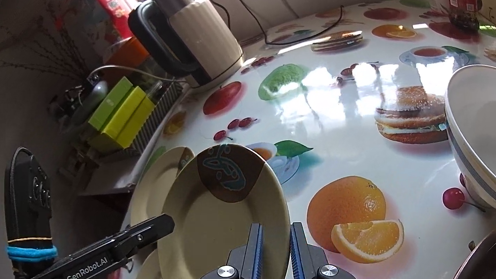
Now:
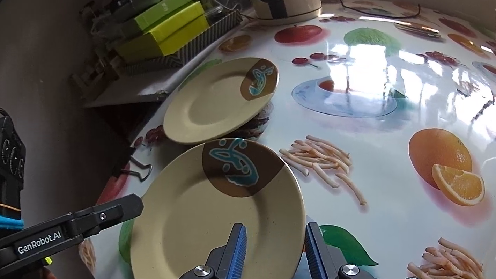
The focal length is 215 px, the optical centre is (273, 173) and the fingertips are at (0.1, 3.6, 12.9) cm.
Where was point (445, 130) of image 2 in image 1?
[353, 176]
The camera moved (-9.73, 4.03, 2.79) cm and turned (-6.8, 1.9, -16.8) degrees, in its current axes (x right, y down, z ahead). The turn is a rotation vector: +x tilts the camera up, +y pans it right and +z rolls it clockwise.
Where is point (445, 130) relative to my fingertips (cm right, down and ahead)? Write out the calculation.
Same point in image 1: (353, 176)
Lens distortion: too large to triangulate
Estimated depth ≈ 14.9 cm
Right of the camera ≈ 16.0 cm
Down from the camera ≈ -3.9 cm
Offset = (right, down, depth) - fingertips = (16.0, -3.9, 14.9) - (0.1, 3.6, 12.9) = (15.9, -7.5, 2.0) cm
Between the fingers? no
